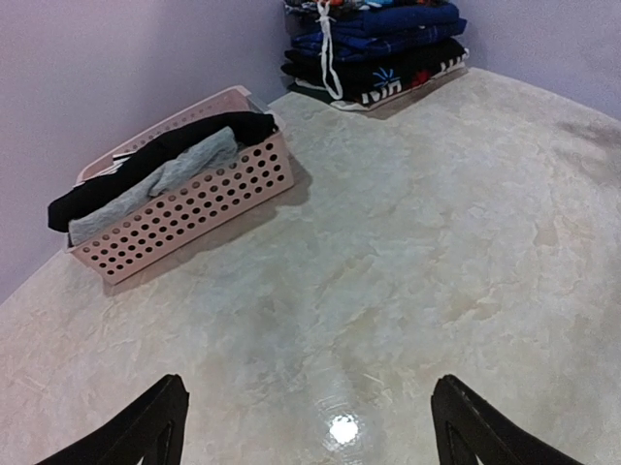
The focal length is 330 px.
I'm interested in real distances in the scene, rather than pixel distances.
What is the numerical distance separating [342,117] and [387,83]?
0.090 metres

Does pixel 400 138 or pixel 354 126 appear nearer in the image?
pixel 400 138

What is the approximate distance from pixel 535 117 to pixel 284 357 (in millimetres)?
470

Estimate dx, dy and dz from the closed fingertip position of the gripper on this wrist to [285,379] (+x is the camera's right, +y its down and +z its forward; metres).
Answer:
(-0.018, 0.070, 0.155)

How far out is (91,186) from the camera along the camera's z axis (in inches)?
11.39

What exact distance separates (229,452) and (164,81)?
51.8 cm

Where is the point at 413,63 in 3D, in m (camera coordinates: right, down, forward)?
(0.165, -0.257, 0.455)

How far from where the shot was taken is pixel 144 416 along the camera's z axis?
67mm

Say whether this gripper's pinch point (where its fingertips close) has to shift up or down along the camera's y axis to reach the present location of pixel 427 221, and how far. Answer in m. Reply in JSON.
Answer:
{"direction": "up", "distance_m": 0.059}

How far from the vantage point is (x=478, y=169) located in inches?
13.90

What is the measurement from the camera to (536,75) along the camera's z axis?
48.3cm

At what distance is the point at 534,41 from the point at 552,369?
22.58 inches

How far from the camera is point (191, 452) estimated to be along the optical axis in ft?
0.710

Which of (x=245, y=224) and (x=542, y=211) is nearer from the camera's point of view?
(x=542, y=211)

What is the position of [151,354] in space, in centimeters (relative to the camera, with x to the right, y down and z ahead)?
(-15.6, 12.7, 28.9)

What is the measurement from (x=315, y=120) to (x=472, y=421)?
19.30 inches

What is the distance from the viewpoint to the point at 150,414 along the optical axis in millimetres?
70

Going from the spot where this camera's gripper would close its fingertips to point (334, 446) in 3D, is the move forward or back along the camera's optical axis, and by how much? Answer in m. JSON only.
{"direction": "forward", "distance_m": 0.111}

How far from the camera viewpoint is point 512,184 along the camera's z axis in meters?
0.324

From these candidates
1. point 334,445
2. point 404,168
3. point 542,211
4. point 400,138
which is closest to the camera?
point 334,445

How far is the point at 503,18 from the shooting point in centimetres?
47.4

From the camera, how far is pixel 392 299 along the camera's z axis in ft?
0.899

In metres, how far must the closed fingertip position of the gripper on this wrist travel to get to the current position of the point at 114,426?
0.057

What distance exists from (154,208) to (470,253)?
12.63 inches

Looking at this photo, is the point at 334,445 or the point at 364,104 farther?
the point at 364,104

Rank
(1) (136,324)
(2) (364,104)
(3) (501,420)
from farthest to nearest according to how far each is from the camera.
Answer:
(2) (364,104)
(1) (136,324)
(3) (501,420)

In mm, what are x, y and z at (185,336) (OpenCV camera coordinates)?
(-119, 106, 296)
